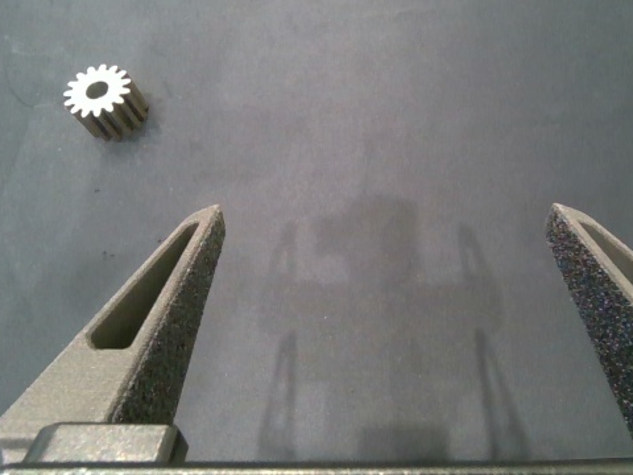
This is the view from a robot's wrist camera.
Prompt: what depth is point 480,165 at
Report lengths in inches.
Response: About 10.1 in.

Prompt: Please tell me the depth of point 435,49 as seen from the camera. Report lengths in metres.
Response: About 0.295 m.

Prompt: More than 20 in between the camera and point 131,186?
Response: No.

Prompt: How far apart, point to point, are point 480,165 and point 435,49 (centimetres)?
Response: About 9.7 cm.

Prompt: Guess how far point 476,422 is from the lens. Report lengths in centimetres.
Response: About 20.3 cm.

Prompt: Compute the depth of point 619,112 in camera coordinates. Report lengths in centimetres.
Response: About 26.3 cm.

